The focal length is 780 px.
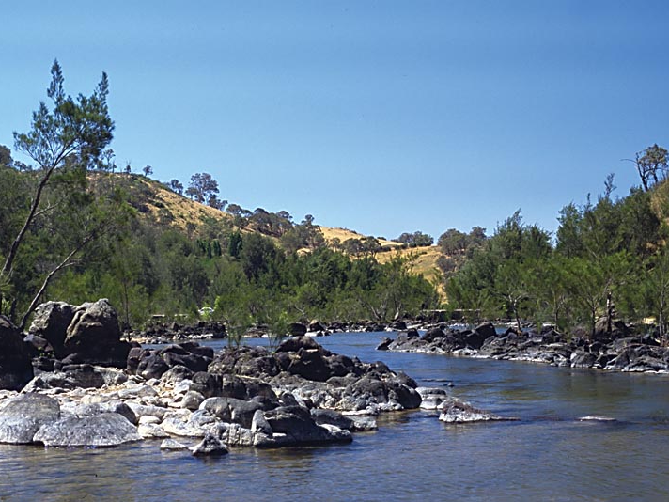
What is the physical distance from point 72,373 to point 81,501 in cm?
1605

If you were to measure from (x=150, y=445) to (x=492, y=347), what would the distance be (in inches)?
1563

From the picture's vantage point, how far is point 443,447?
20.7 m

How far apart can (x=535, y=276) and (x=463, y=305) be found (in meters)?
16.2

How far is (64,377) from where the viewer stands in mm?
29477

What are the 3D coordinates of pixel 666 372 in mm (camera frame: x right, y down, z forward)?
(16603, 6083, 39080)

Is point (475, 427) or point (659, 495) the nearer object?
point (659, 495)

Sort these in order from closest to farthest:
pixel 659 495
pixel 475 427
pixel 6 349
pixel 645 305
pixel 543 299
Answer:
pixel 659 495 → pixel 475 427 → pixel 6 349 → pixel 645 305 → pixel 543 299

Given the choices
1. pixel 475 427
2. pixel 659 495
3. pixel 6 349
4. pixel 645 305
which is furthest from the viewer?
pixel 645 305

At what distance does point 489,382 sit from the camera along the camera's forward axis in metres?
37.5

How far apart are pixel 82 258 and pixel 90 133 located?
7676 mm

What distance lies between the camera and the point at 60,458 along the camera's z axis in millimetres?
18100

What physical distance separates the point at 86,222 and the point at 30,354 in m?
9.71

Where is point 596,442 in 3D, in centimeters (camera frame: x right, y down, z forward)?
(713, 521, 2132)

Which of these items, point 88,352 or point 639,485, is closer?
point 639,485

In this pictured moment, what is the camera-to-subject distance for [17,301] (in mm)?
49262

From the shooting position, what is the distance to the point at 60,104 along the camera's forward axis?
36.7 meters

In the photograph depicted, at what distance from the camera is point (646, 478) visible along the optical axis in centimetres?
1719

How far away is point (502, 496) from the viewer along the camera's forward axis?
1575 centimetres

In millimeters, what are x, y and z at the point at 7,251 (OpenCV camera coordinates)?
(-21087, 31, 50710)

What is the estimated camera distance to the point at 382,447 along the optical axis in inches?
803

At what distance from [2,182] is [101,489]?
1836 inches

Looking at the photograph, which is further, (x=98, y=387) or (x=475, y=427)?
(x=98, y=387)
